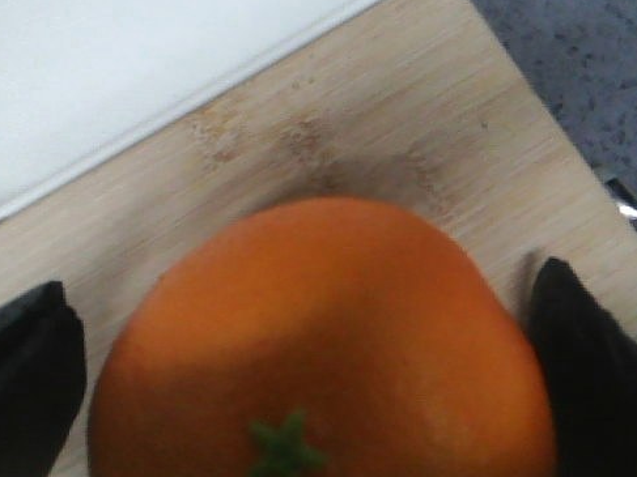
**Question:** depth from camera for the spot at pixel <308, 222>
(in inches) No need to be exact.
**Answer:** Maybe 4in.

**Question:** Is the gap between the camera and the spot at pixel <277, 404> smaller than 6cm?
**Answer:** No

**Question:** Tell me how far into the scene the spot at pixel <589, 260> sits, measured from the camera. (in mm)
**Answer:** Maybe 138mm.

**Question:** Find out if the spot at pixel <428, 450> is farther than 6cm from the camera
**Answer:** Yes

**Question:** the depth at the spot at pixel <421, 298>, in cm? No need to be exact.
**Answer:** About 9cm from the camera.

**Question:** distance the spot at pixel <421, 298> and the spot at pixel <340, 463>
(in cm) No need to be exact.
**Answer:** It's about 2cm.

